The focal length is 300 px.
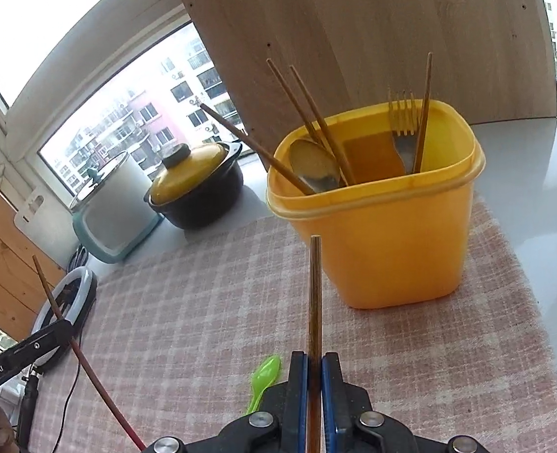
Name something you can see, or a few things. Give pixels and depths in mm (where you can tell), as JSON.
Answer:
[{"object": "green plastic spoon", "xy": [265, 379]}, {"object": "yellow utensil bin", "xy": [385, 243], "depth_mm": 186}, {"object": "fork", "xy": [403, 130], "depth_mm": 230}]

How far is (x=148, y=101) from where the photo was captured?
590 millimetres

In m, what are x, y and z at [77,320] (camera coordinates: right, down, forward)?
(-0.386, 0.154, 0.462)

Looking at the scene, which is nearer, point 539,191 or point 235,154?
point 539,191

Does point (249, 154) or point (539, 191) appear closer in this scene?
point (539, 191)

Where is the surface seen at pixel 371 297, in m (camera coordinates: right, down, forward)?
(0.078, 0.059, 0.242)

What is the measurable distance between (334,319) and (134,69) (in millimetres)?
617

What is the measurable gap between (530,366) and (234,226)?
0.410 metres

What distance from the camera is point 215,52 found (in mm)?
413

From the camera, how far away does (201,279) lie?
39.8 centimetres

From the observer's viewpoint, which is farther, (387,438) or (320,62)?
(320,62)

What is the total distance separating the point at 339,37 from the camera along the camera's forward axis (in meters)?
0.377

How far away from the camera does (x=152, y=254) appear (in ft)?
1.683

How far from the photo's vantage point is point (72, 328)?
198 millimetres

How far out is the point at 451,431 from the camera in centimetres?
15.3

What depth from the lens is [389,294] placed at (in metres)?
0.233

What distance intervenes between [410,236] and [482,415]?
0.476 feet

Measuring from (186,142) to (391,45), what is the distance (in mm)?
475
